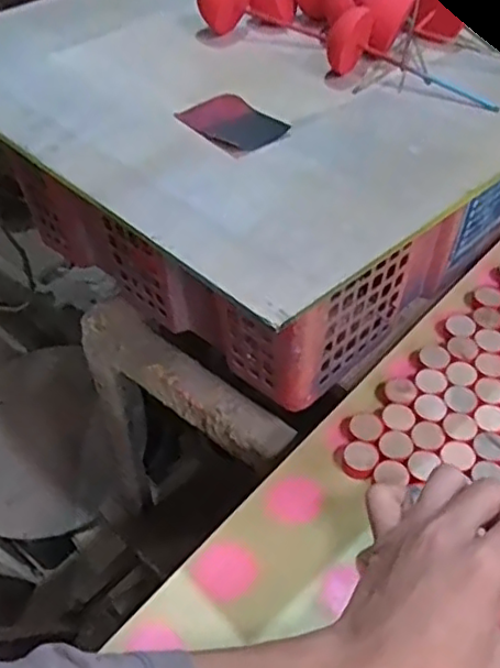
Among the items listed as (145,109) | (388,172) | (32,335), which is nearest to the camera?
(388,172)

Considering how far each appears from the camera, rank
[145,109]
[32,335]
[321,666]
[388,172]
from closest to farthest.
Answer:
[321,666], [388,172], [145,109], [32,335]

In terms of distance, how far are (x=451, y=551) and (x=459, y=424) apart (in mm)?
139

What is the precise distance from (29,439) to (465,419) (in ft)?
2.579

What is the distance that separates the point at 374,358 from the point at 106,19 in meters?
0.323

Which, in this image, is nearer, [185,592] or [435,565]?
[435,565]

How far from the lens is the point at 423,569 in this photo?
324mm

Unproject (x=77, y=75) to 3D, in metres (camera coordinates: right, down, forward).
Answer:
(-0.111, -0.166, 0.453)

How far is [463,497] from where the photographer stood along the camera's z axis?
1.163ft

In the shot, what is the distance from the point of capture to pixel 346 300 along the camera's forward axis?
1.394 feet

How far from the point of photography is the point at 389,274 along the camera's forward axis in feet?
1.470

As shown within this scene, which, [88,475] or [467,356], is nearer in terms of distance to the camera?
[467,356]

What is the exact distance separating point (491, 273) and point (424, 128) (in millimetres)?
193

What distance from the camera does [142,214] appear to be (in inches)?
13.47

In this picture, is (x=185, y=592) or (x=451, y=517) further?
(x=185, y=592)

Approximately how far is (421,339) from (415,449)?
0.337 feet

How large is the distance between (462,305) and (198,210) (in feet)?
0.878

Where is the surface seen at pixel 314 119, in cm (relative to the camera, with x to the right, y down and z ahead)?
(3.8, -12.4, 40.4)

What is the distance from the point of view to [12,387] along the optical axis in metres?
1.100

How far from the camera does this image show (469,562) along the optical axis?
315mm

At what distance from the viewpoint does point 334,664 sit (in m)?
0.312

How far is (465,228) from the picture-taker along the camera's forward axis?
51.2 cm

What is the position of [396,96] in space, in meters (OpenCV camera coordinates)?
(0.089, -0.144, 0.425)
